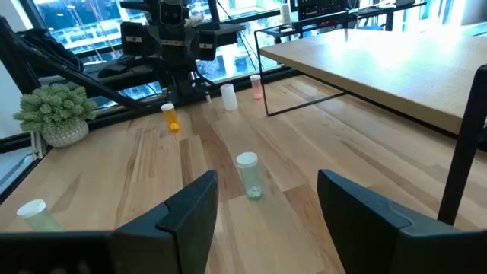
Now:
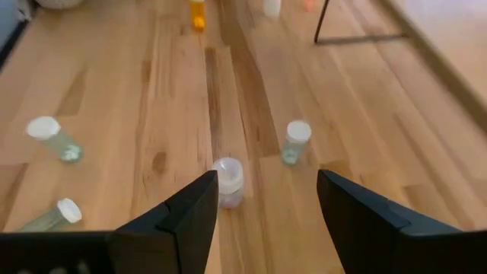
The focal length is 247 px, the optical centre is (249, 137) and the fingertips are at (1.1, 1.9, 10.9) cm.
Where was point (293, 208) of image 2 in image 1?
[261, 231]
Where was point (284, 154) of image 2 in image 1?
[249, 191]
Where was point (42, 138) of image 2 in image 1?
[27, 215]
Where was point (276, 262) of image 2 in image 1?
out of view
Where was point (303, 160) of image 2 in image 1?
[267, 192]
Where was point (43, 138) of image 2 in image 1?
[29, 215]
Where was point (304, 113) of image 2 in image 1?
[264, 160]
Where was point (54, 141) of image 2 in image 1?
[38, 218]
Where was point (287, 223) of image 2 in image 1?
[257, 245]
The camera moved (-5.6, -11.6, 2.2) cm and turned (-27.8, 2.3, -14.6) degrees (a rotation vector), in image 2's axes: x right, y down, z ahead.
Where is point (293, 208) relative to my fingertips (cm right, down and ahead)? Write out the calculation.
Same point in image 1: (261, 231)
Lens distortion: small
Corrected for the turn = (261, 231) rotated by (27.8, -2.3, 14.6) degrees = (243, 107)
Disparity in y = 107 - 208 = -101 px
Pixels from centre = 107 - 137 = -30 px
Depth = (focal length × move down - pixels from centre × move ahead) / disparity = (247 × (-11.6) - (-30) × 2.2) / (-101) = (-2865.2 - (-66)) / (-101) = -2799.2 / (-101) = 27.7 cm
Right of the camera = (x - centre x) × depth / focal length = (293 - 249) × 27.7 / 247 = 4.9 cm
Down from the camera = (y - centre y) × depth / focal length = (208 - 137) × 27.7 / 247 = 8.0 cm
From the fingertips = (right, down, depth) - fingertips = (4.9, 8.0, 27.7) - (1.1, 1.9, 10.9) = (3.8, 6.1, 16.8) cm
Between the fingers? no
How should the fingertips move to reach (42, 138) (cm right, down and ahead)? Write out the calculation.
Same point in image 1: (27, 215)
Lens distortion: small
Corrected for the turn = (27, 215) rotated by (27.8, -2.3, 14.6) degrees = (5, 30)
Disparity in y = 30 - 138 = -108 px
Pixels from centre = 30 - 137 = -107 px
Depth = (focal length × move down - pixels from centre × move ahead) / disparity = (247 × (-11.6) - (-107) × 2.2) / (-108) = (-2865.2 - (-235.4)) / (-108) = -2629.8 / (-108) = 24.4 cm
Right of the camera ≈ -20.8 cm
Down from the camera ≈ 0.1 cm
From the fingertips = (right, down, depth) - fingertips = (-20.8, 0.1, 24.4) - (1.1, 1.9, 10.9) = (-21.9, -1.8, 13.5) cm
Between the fingers? no
